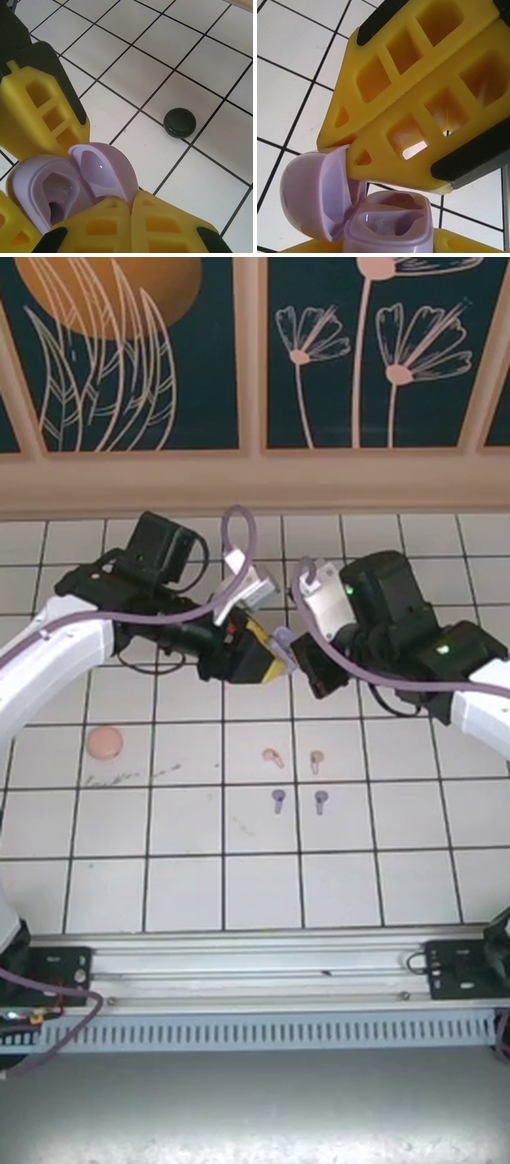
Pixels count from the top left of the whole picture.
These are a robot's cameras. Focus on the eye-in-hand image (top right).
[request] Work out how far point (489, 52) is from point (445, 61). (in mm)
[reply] Approximately 11 mm
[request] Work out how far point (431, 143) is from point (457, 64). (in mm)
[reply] Approximately 20 mm
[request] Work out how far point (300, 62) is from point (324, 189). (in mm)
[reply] Approximately 337 mm
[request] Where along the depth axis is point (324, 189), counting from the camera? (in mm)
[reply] Approximately 72 mm
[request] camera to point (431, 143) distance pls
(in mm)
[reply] Approximately 74 mm
